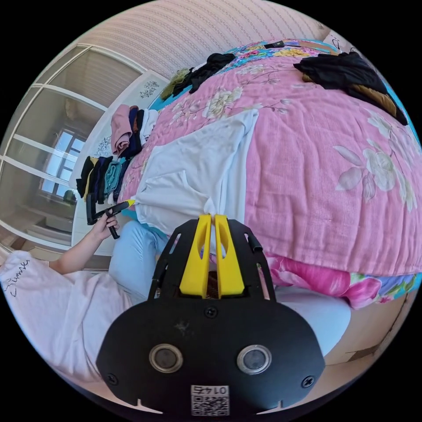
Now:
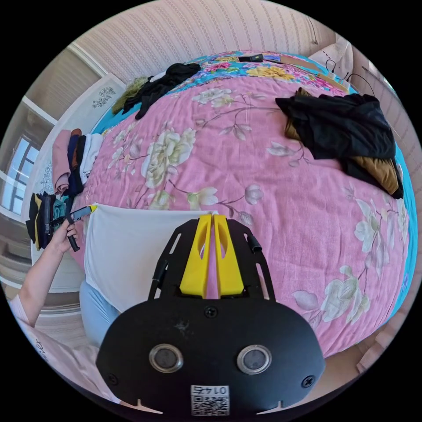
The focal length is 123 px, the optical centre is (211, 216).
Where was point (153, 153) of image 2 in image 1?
[211, 104]
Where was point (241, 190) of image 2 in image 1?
[277, 100]
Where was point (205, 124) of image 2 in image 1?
[248, 82]
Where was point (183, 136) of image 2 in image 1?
[233, 91]
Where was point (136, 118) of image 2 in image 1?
[191, 93]
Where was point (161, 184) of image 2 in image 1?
[220, 113]
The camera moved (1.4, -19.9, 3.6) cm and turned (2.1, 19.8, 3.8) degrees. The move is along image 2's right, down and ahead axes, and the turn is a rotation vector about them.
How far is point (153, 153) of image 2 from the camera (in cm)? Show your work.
In image 1: (211, 104)
Lens distortion: too large to triangulate
Estimated depth ≈ 26.2 cm
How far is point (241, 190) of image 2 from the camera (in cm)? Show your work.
In image 1: (277, 100)
Lens distortion: too large to triangulate
Estimated depth ≈ 17.1 cm
